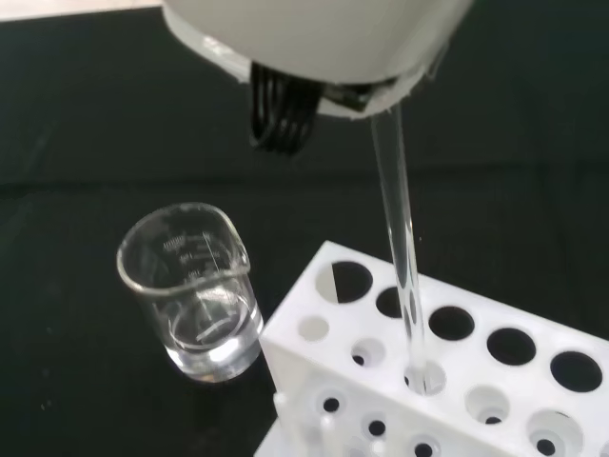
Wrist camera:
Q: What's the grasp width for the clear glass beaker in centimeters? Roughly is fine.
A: 7 cm.
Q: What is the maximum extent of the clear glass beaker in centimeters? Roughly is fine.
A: 12 cm.
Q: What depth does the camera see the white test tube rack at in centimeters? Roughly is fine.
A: 26 cm.
